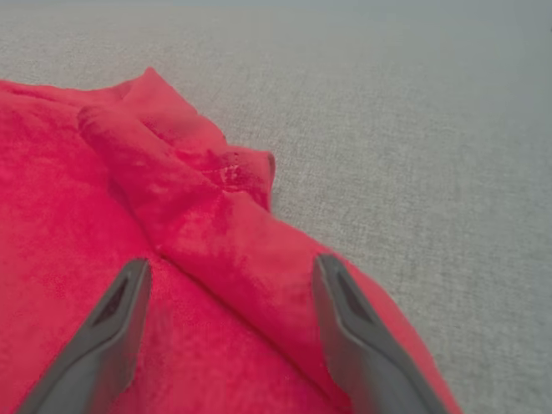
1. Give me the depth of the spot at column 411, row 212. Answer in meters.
~0.156 m
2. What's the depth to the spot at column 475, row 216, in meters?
~0.157 m
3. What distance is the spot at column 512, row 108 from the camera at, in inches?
~8.3 in
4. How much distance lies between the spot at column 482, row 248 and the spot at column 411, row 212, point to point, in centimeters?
~2.6 cm
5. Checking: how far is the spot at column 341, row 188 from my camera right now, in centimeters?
~16.5 cm
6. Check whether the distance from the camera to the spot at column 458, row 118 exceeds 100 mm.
Yes
